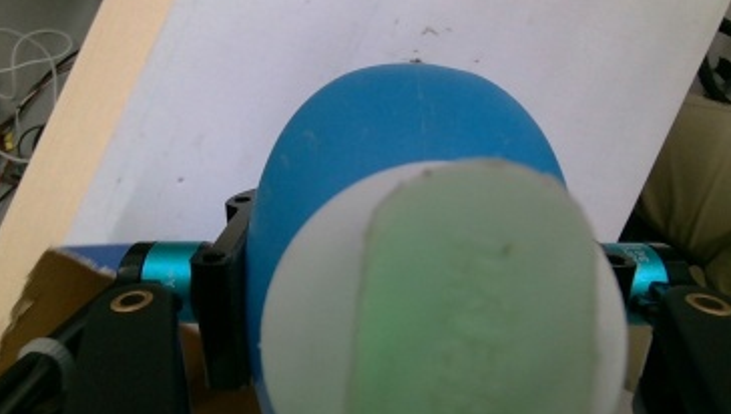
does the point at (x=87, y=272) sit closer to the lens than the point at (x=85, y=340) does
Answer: no
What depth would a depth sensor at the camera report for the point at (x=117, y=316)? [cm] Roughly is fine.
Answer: approx. 7cm
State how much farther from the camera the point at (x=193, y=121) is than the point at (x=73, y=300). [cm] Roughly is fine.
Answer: approx. 13cm
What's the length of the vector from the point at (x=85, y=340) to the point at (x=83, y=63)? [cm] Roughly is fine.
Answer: approx. 53cm
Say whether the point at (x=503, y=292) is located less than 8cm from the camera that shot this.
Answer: yes
